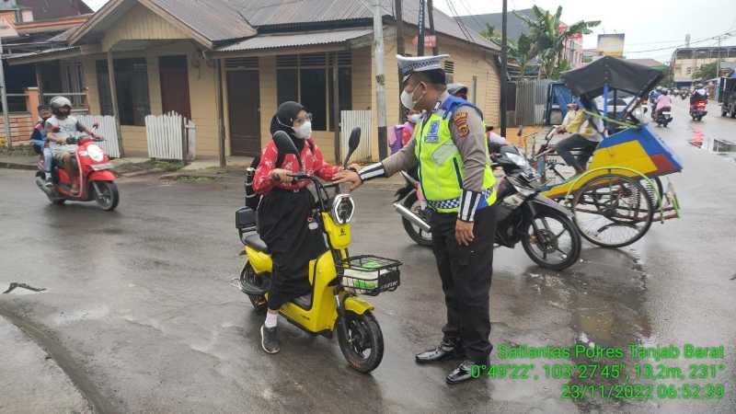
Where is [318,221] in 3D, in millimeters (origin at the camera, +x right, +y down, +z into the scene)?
(-321, 93, 3570)

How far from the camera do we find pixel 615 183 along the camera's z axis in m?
5.96

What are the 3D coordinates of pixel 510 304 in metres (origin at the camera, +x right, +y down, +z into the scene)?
(1.18, 0.82, 4.56)

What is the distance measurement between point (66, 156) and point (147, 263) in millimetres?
3921

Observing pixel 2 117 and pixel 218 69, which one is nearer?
pixel 218 69

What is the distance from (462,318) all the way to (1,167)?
592 inches

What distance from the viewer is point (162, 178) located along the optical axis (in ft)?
40.1

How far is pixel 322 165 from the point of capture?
392 cm

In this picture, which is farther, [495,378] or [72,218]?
[72,218]

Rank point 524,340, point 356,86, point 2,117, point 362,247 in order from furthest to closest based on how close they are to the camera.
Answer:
1. point 2,117
2. point 356,86
3. point 362,247
4. point 524,340

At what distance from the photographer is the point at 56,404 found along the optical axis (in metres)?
2.91

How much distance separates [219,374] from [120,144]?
44.1ft

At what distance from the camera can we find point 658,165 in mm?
6031

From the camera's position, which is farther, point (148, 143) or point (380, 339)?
point (148, 143)

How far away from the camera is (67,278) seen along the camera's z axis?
5.29 meters

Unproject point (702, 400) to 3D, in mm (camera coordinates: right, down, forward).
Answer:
(1900, 1100, 3113)

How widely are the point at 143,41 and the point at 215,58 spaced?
2.79 m

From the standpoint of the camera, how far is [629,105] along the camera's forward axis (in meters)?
6.55

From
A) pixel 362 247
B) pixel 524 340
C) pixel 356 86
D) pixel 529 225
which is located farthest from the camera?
pixel 356 86

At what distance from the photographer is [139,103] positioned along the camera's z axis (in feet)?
54.3

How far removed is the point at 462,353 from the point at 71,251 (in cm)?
477

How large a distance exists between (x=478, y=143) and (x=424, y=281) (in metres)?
2.32

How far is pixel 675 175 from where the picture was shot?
10680mm
